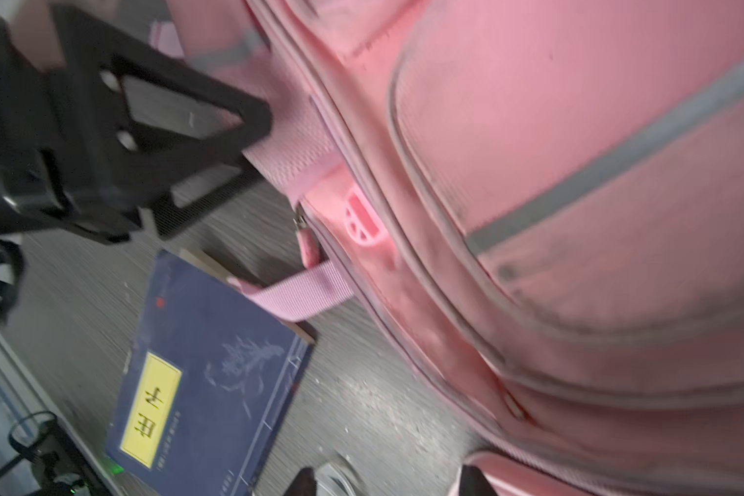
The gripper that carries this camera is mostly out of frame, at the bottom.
Query: How much more forward travel do the fingers need to be level with the bag at pixel (582, 184)? (in cm)
Result: 5.9 centimeters along the approach axis.
Query: What's the sideways correction so the jaws line up with the blue book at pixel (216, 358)? (in cm)
Result: I'd say 12.6 centimeters left.
Query: Which way to the bag at pixel (582, 184) from the tool tip, left or right?
Result: From what I can see, right.
Query: Distance of the blue book from the lens? (in cm)
Result: 24.4 centimeters.
